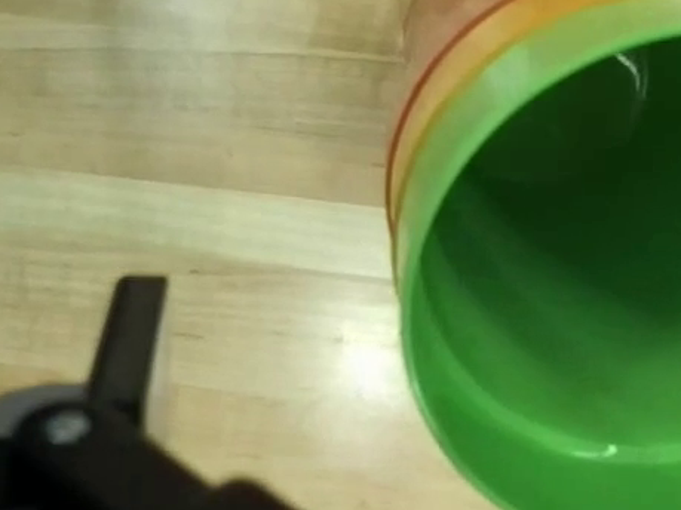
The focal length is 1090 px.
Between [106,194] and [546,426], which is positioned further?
[106,194]

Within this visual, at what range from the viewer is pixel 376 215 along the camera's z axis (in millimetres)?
380

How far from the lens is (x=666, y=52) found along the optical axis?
30.4cm

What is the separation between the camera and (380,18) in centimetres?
35.3

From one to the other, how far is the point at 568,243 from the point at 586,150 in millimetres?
51

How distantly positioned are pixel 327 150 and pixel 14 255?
0.12 metres

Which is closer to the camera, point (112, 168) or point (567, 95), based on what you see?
point (567, 95)

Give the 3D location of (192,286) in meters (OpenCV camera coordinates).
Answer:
(-0.054, 0.011, 0.391)

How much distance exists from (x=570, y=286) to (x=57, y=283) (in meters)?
0.20

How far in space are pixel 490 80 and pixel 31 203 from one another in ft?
0.82

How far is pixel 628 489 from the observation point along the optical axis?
19.4 cm

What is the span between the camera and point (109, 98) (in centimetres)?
36.4

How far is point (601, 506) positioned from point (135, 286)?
90 millimetres

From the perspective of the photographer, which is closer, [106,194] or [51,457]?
[51,457]

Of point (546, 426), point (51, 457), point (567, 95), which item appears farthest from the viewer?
point (567, 95)

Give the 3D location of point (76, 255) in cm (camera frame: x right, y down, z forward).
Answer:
(-9.5, 0.0, 38.7)

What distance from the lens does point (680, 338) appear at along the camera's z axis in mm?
230

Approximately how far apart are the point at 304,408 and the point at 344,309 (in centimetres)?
4.4

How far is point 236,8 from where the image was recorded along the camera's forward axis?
0.35 metres

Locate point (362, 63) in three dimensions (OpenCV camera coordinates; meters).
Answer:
(0.007, -0.064, 0.359)

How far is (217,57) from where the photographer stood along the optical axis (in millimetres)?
358

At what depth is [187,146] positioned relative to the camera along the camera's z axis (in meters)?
0.37

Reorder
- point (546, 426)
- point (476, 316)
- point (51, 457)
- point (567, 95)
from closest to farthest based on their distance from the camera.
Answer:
1. point (51, 457)
2. point (546, 426)
3. point (476, 316)
4. point (567, 95)
